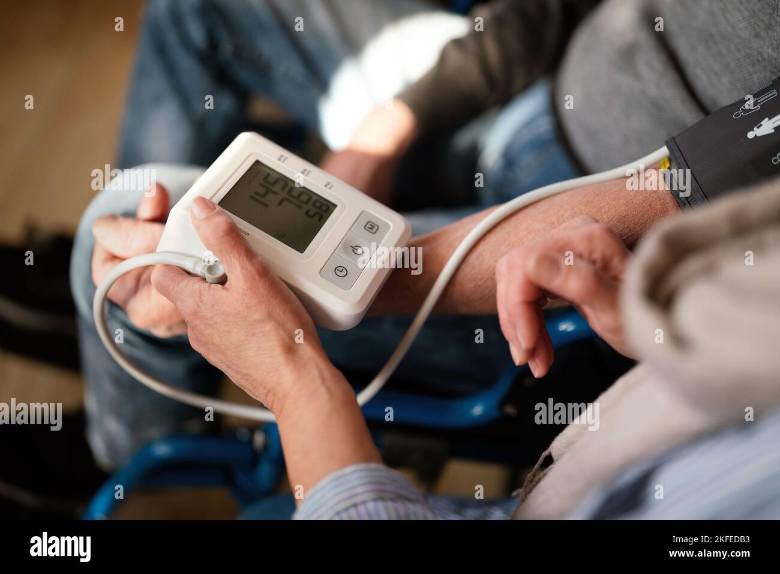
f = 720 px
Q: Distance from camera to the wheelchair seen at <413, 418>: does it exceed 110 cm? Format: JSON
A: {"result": false}
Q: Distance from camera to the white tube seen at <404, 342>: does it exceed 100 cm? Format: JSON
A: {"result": false}
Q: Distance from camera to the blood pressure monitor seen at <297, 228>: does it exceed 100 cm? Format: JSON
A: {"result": false}
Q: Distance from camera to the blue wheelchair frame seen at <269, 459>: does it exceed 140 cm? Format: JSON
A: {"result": false}
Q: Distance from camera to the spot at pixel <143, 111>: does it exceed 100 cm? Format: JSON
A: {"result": false}
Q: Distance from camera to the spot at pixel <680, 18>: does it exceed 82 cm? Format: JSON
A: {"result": false}
